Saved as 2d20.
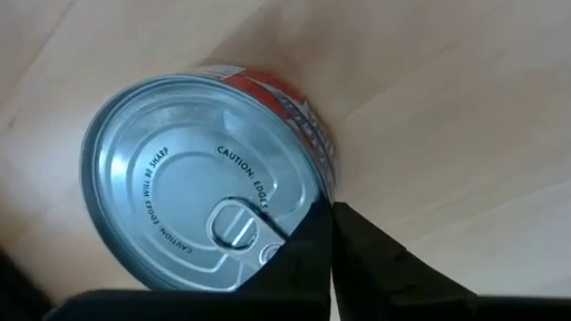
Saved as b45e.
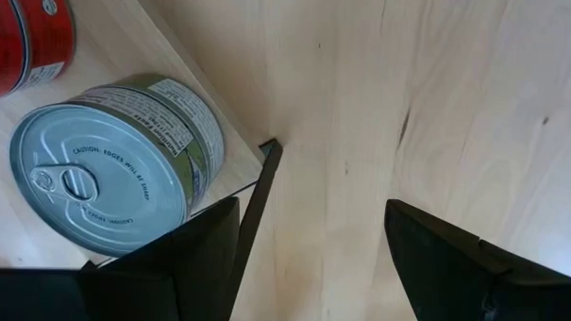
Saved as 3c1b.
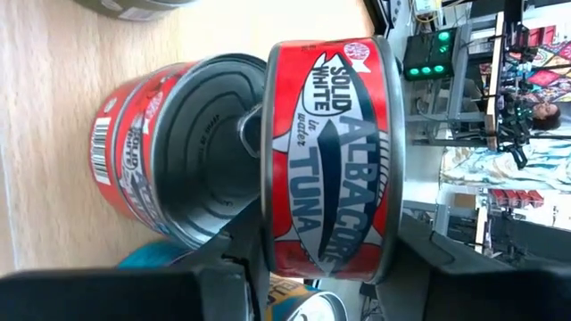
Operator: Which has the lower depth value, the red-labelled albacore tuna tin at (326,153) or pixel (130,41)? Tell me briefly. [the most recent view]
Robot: The red-labelled albacore tuna tin at (326,153), it seems.
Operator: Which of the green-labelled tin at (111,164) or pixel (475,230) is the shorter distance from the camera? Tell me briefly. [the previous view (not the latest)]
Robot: The green-labelled tin at (111,164) is in front.
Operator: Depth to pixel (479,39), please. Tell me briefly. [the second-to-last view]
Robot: 0.184 m from the camera.
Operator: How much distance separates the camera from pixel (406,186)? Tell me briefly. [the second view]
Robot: Roughly 0.239 m.
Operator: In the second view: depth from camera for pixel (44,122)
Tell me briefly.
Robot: Estimated at 0.130 m.
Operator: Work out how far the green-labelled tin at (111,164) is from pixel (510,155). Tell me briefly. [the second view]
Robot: Around 0.250 m, point to point.
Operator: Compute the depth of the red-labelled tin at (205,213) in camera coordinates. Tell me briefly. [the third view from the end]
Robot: Depth: 0.118 m.
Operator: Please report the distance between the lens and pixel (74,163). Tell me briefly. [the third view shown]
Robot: I'd say 0.131 m.
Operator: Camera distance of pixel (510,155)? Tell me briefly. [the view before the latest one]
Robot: About 0.215 m from the camera.
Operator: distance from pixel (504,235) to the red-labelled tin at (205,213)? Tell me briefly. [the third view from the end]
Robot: Around 0.105 m.
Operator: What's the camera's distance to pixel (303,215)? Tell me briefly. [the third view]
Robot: Looks like 0.075 m.
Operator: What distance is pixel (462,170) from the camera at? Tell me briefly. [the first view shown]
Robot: Depth: 0.123 m.
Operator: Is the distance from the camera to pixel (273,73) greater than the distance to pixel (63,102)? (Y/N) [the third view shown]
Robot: N
